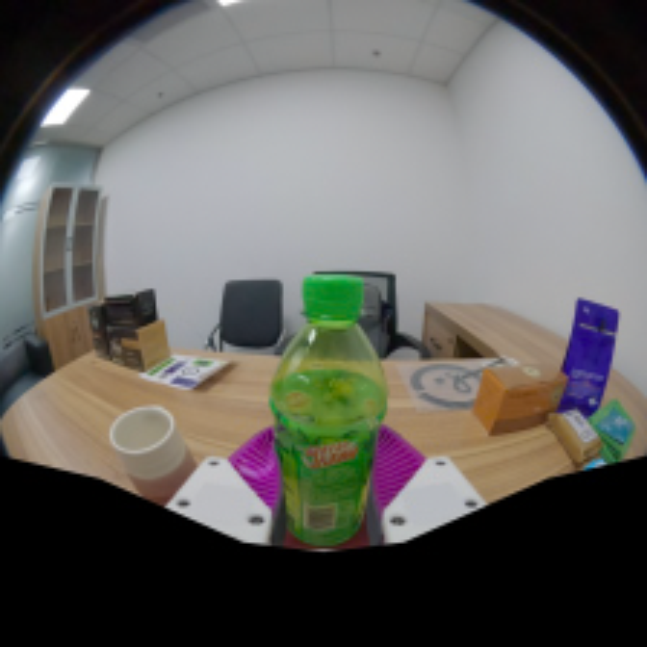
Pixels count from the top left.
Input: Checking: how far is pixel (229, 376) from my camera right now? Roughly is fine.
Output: 446 millimetres.
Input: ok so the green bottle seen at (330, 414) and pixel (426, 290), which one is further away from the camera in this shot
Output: Pixel (426, 290).
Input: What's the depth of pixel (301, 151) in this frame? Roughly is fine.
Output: 1388 millimetres.
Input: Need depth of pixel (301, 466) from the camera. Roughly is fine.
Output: 97 millimetres.
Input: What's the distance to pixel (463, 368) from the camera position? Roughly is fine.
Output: 472 millimetres.
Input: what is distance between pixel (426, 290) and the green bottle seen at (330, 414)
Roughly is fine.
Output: 1640 millimetres.
